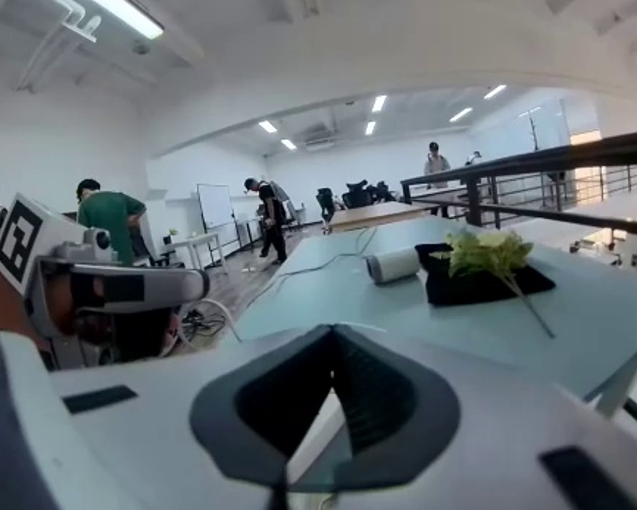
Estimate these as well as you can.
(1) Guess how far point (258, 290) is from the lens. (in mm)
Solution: 2842 millimeters or so.
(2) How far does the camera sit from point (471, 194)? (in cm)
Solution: 108.8 centimeters from the camera.
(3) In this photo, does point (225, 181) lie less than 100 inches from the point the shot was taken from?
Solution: No
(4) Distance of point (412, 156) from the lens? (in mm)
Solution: Estimated at 4508 millimeters.
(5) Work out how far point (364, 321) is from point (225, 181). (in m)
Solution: Around 5.326 meters, point to point.
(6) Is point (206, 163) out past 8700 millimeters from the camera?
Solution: No
